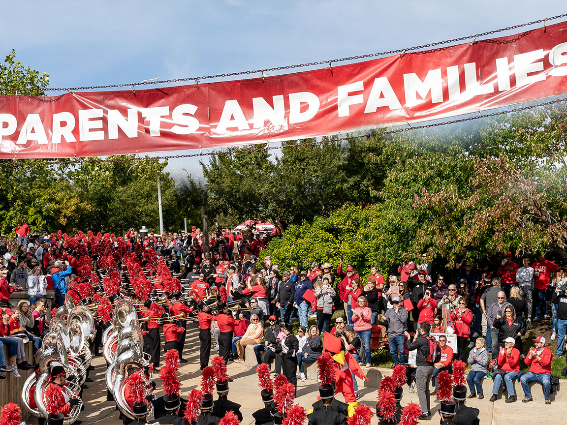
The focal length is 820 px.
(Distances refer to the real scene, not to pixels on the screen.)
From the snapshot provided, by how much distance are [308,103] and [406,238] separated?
1221cm

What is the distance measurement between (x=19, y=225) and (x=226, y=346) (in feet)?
88.1

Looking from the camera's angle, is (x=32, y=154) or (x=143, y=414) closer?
(x=32, y=154)

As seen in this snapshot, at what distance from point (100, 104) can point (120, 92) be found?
0.24 m

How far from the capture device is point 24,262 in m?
19.1

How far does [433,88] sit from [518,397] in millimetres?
8227

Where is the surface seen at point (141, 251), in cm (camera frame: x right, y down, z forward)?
(-492, 135, 2827)

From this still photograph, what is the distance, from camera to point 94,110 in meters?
8.05

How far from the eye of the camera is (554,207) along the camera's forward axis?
16.9 metres

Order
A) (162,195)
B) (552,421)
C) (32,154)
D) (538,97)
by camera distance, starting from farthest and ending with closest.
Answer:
(162,195) > (552,421) > (32,154) > (538,97)

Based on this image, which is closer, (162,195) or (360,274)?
(360,274)

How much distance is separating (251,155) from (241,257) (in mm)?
8515

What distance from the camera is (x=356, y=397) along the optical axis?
37.7 feet

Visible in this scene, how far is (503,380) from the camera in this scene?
13808 millimetres

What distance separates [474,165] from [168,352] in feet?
28.6

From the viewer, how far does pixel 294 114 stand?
24.8ft

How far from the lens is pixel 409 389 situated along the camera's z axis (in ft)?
49.1

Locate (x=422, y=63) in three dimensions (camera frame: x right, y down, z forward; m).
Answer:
(1.20, -1.29, 7.21)

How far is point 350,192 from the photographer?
34.3m

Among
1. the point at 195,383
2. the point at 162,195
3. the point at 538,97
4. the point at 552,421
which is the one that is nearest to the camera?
the point at 538,97

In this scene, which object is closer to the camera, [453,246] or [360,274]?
[453,246]

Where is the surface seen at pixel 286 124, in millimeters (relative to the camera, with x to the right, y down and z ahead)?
(21, -812, 7578)

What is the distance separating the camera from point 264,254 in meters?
26.5
